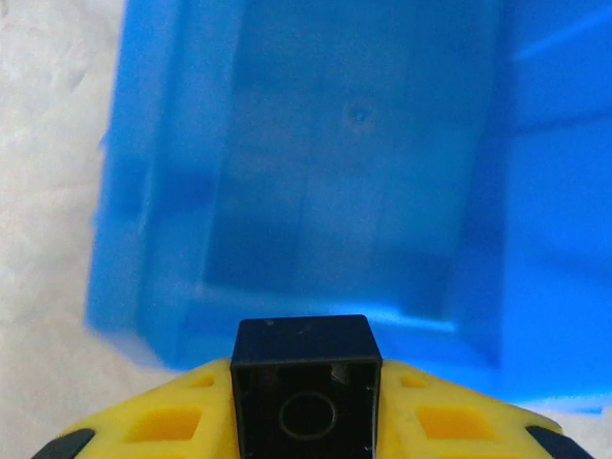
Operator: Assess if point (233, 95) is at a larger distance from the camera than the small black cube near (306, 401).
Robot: yes
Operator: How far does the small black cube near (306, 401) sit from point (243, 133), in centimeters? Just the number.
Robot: 13.9
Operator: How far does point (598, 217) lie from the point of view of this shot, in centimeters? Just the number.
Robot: 12.8
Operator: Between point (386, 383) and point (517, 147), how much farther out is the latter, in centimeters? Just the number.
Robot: 9.6
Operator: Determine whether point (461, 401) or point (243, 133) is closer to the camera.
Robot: point (461, 401)
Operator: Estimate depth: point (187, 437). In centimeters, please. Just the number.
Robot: 7.0
